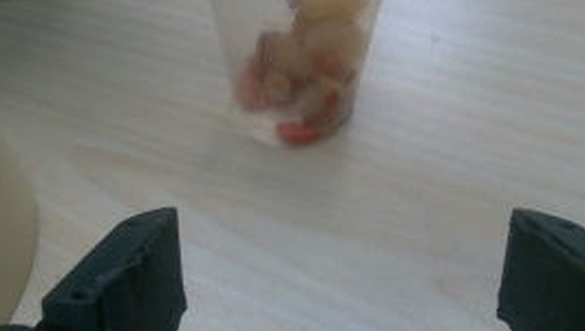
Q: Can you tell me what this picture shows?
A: A clear, cup-like container holding reddish and tan pieces stands on a pale wood-grain surface, with two dark gripper fingers in the foreground.
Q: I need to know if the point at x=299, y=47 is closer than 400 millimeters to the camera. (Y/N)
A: Y
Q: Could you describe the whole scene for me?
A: A see-through container with a mix of reddish, tan and yellowish pieces sits on a light surface with a wood-grain look. Two dark gripper fingers reach in from the lower left and lower right, with an empty gap between them. Part of a pale, rounded object shows at the left edge.
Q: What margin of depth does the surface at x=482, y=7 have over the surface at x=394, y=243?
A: 72 millimeters behind.
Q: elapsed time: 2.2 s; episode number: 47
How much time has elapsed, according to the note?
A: 2.2 s
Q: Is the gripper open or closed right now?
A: Open
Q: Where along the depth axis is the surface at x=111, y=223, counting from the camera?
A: Around 169 millimeters.
